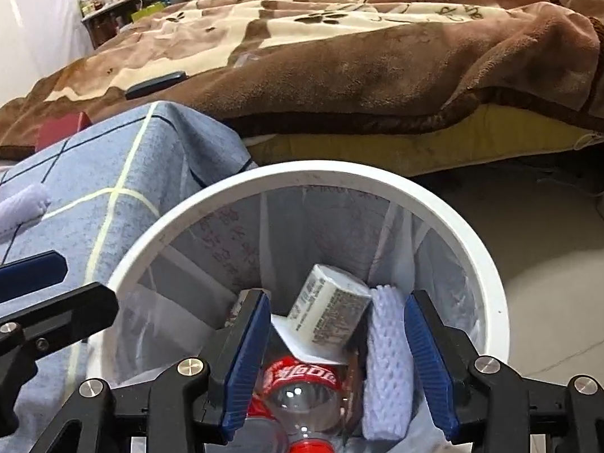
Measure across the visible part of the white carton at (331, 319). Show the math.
Real size ≈ 5.0 cm
Endpoints: (293, 304), (356, 329)
Apparent size = √((356 − 293)² + (329 − 304)²) = 68 px
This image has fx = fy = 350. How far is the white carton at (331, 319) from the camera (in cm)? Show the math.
Distance from the camera = focal length × real size / apparent size = 350 × 5.0 / 68 = 25.7 cm
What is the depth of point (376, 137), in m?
0.582
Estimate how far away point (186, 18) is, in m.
1.177
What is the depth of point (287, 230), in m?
0.275
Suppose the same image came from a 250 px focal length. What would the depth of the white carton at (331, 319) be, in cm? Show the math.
Distance from the camera = focal length × real size / apparent size = 250 × 5.0 / 68 = 18.4 cm
